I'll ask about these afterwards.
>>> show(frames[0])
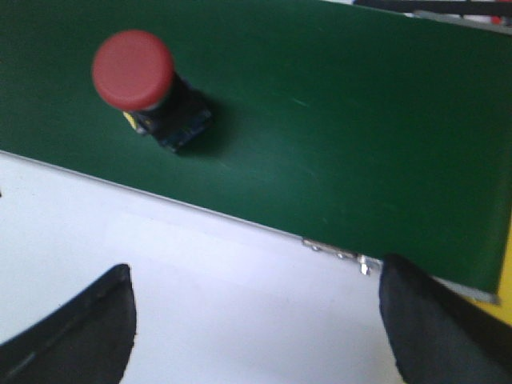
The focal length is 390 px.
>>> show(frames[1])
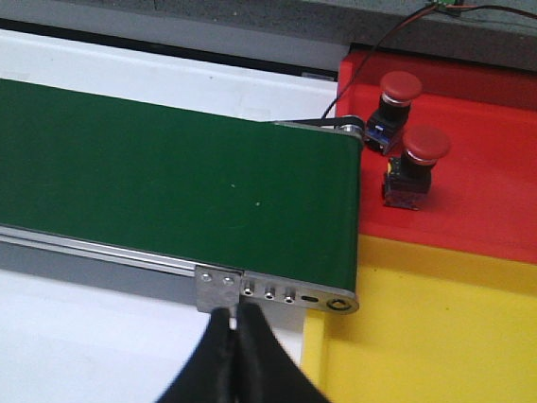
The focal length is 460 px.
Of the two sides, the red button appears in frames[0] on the left.
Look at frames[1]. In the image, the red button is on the right.
